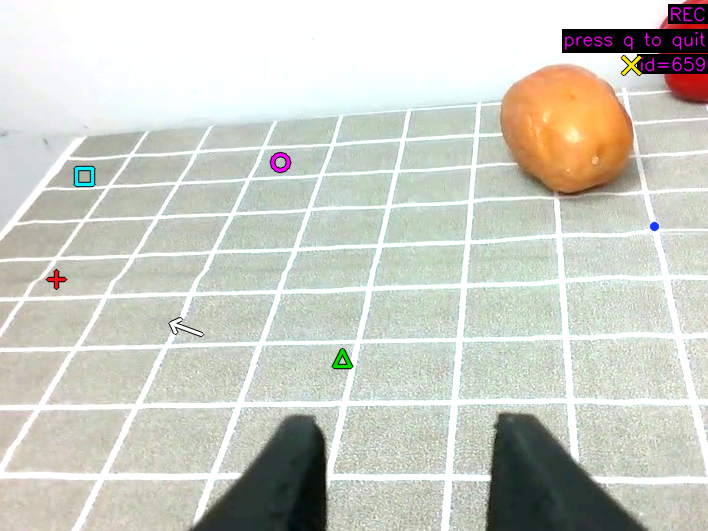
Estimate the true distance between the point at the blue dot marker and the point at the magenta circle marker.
0.231m.
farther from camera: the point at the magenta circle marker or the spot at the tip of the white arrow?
The point at the magenta circle marker.
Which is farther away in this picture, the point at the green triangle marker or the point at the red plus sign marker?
The point at the red plus sign marker.
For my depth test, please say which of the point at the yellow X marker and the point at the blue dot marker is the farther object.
The point at the yellow X marker.
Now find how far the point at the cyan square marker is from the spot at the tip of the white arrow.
0.194m.
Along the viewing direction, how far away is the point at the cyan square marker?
0.552m.
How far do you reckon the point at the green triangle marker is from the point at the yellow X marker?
0.285m.
